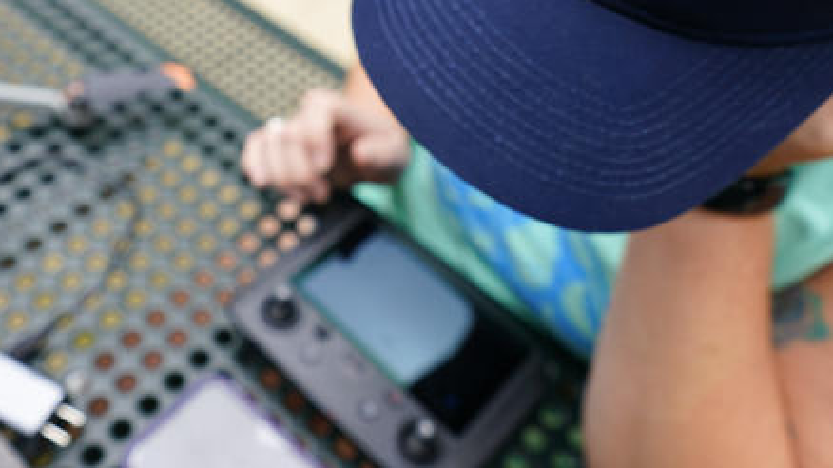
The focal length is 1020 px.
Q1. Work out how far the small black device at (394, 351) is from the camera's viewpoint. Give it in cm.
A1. 53.5

